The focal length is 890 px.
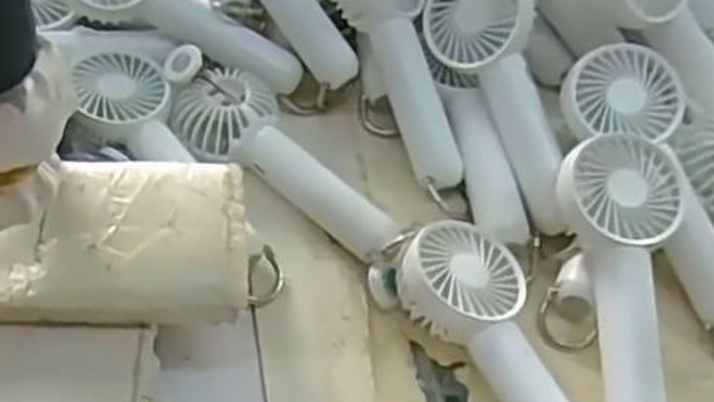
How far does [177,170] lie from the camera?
39.9cm

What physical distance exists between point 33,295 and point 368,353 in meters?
0.15

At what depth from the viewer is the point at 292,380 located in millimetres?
401

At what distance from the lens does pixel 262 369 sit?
403 mm

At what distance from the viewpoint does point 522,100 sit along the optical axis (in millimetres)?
477

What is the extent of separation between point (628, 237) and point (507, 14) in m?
0.13

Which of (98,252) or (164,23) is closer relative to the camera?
(98,252)

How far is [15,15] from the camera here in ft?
0.86

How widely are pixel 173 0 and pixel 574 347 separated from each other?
10.89 inches

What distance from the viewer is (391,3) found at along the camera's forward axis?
0.50 meters

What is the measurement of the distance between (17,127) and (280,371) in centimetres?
18.2

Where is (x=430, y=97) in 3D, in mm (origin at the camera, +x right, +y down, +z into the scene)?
(38, -55, 483)

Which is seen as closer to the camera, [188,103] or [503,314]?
[503,314]

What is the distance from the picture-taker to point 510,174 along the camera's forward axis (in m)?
0.47

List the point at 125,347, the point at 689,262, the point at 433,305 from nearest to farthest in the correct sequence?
the point at 125,347
the point at 433,305
the point at 689,262

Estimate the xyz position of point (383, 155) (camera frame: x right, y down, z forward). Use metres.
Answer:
(0.014, -0.025, 0.498)

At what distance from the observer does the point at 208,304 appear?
365mm

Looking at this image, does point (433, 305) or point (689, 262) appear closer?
point (433, 305)

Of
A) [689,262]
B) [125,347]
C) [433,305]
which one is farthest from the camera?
[689,262]

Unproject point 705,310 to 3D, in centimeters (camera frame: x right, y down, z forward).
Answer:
(16.8, 5.4, 45.3)

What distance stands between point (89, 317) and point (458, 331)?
0.539 feet

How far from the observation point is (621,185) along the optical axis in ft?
1.41

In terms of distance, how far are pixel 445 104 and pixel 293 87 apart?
0.278 feet
